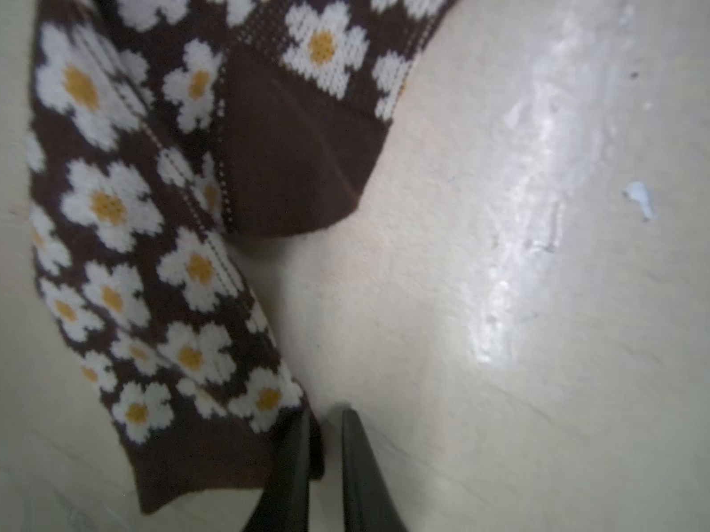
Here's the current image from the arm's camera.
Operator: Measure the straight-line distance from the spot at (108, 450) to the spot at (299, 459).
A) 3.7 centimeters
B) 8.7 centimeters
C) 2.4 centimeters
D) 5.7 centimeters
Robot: B
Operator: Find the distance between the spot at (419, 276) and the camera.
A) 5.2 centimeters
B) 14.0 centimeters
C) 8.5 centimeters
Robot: C
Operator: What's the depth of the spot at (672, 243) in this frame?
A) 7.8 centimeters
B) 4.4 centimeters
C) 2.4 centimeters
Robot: A
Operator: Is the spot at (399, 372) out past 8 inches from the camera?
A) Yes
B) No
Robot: B
